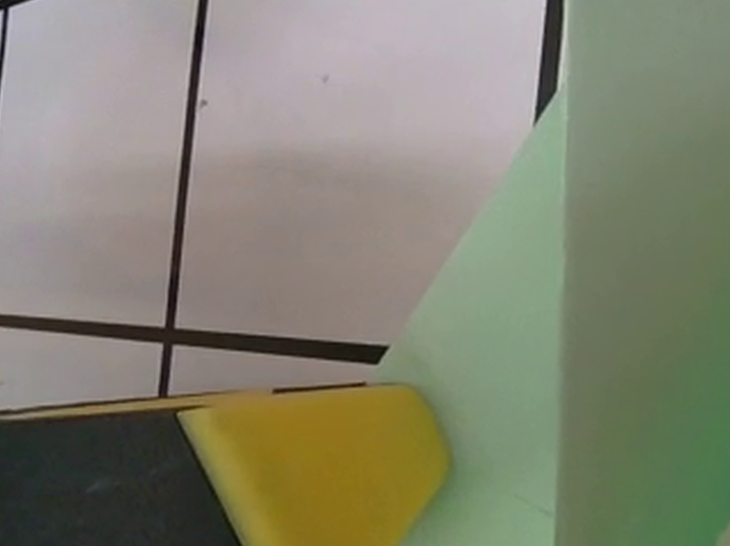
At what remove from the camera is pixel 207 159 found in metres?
0.220

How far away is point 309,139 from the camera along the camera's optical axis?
198 mm

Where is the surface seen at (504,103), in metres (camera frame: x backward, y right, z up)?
(-0.166, 0.025, 0.030)

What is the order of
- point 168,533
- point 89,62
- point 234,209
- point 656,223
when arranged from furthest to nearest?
point 89,62
point 234,209
point 656,223
point 168,533

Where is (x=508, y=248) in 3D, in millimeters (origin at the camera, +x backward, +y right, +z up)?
(-160, 26, 4)

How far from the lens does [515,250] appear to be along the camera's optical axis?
0.522 ft

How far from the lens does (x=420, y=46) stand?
0.595 feet

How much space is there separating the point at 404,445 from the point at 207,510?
33 millimetres

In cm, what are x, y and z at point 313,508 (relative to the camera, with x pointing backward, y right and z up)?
(-11.6, -0.7, -3.1)

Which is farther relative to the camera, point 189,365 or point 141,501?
point 189,365

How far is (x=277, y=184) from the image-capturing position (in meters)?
0.203

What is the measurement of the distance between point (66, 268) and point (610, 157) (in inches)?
6.46

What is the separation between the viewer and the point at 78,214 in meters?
0.255

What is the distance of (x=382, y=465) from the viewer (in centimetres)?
12.7

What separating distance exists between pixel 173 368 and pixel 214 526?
11.2 cm

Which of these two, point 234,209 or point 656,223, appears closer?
point 656,223

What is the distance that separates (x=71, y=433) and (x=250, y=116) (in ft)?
0.376

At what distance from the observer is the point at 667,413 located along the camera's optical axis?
13.7 centimetres

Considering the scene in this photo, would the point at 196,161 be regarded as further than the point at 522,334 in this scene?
Yes

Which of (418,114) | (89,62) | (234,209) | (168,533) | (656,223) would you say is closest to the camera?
(168,533)

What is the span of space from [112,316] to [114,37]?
76mm

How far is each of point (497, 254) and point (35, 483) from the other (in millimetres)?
87

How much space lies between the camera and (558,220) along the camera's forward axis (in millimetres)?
155
